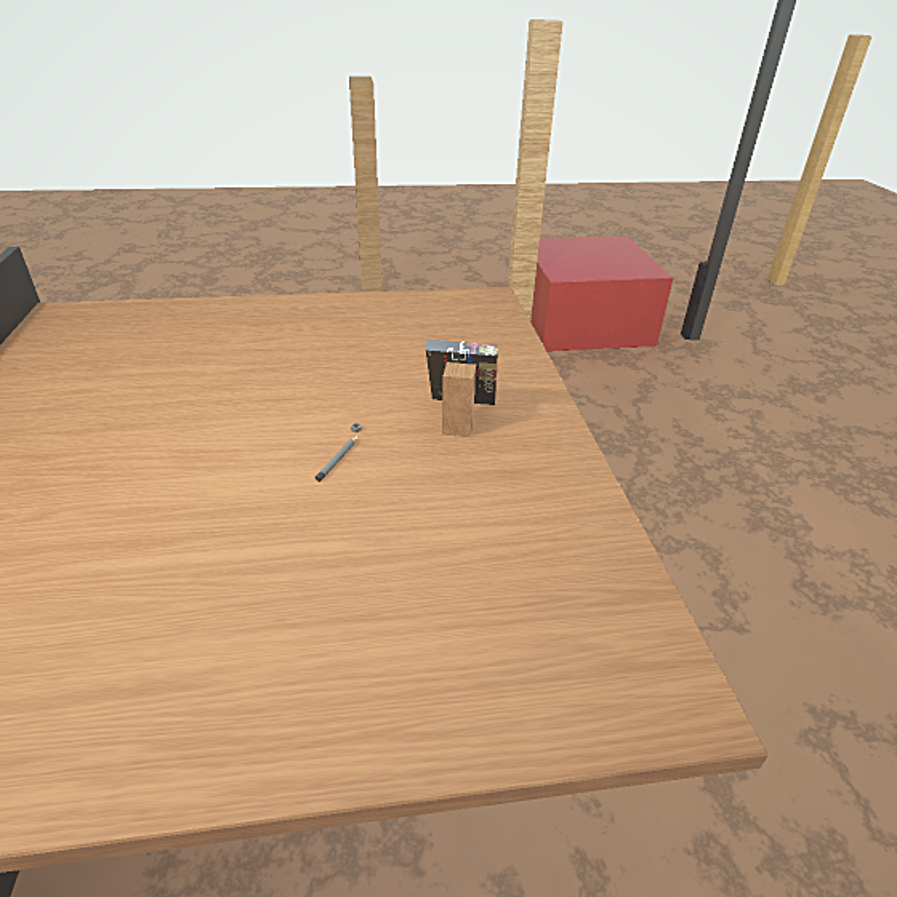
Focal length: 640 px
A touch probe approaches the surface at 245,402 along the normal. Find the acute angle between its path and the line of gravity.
Around 0 deg
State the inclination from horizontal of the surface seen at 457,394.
Around 90 deg
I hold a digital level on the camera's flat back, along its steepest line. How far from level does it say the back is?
Around 53 deg
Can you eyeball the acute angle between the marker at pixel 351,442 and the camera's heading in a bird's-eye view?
Around 21 deg
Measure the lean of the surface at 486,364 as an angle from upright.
Around 28 deg
